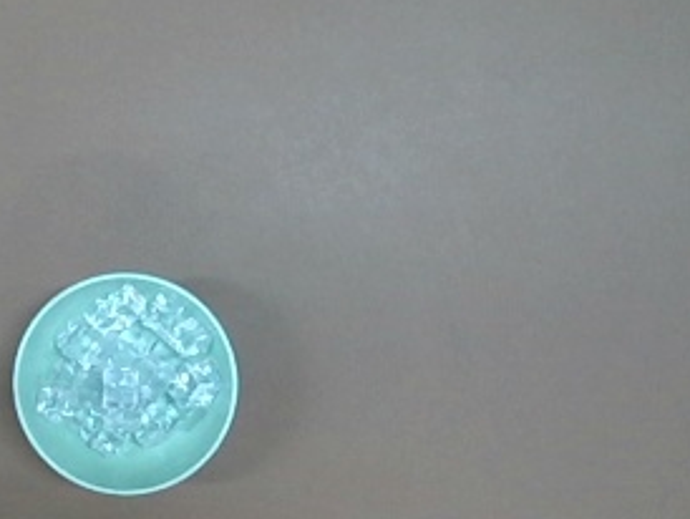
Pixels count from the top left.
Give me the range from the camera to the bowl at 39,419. approx. 22.7 in
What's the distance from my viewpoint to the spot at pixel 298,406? approx. 25.1 in
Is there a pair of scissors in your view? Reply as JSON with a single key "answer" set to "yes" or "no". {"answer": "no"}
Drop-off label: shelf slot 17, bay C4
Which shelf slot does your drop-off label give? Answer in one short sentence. The label gives shelf slot 17.
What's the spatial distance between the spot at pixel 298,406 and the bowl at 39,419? approx. 6.6 in
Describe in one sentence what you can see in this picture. A round, pale turquoise bowl holding a heap of clear, shiny, ice-like pieces sits on a plain grey-brown surface.
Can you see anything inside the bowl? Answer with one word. Yes
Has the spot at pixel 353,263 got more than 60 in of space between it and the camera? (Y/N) N
